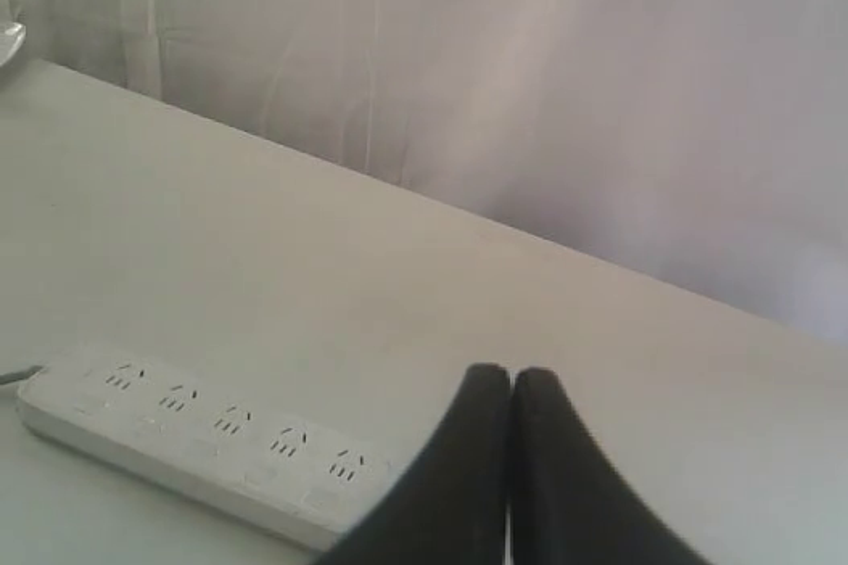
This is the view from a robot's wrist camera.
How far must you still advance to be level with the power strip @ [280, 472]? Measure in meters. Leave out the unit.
0.281
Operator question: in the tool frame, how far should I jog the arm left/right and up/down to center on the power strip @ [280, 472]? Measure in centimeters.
left: 13.2, then down: 23.1
